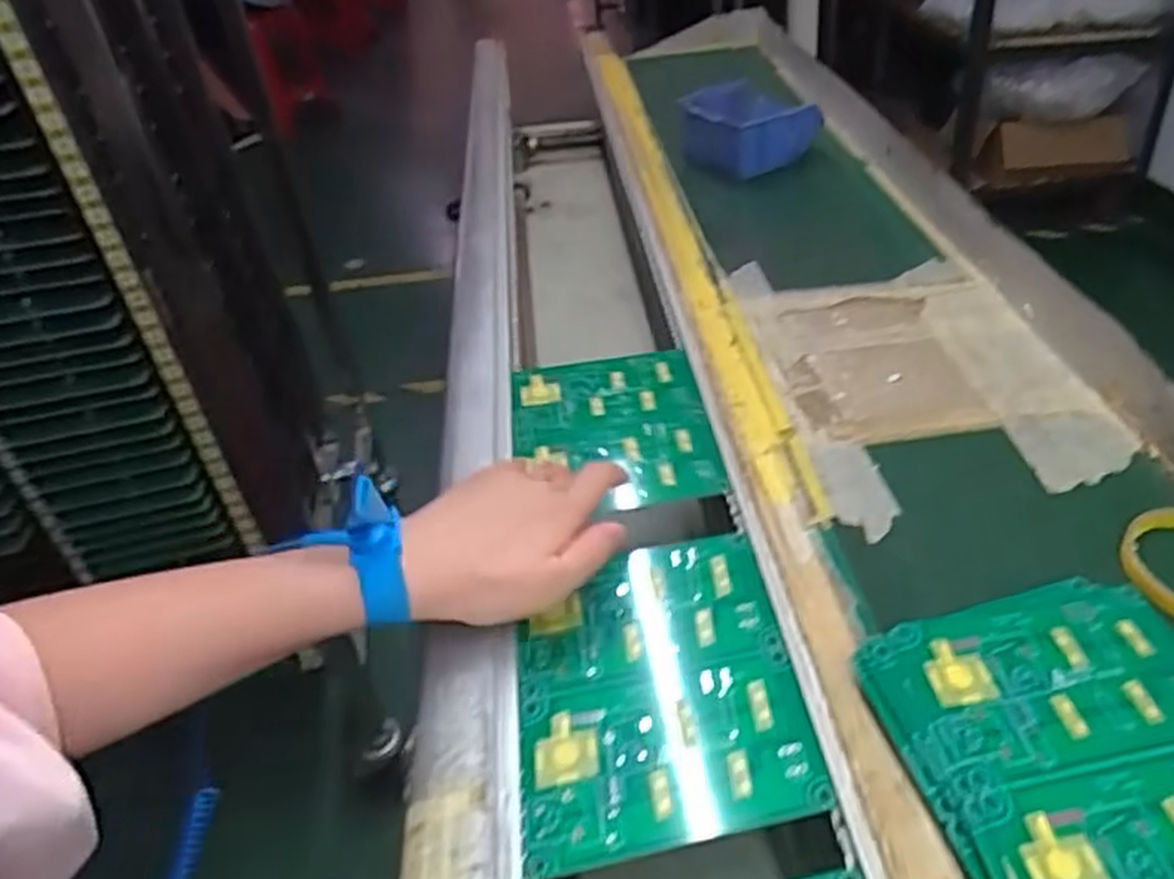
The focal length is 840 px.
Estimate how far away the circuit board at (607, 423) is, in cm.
60.4
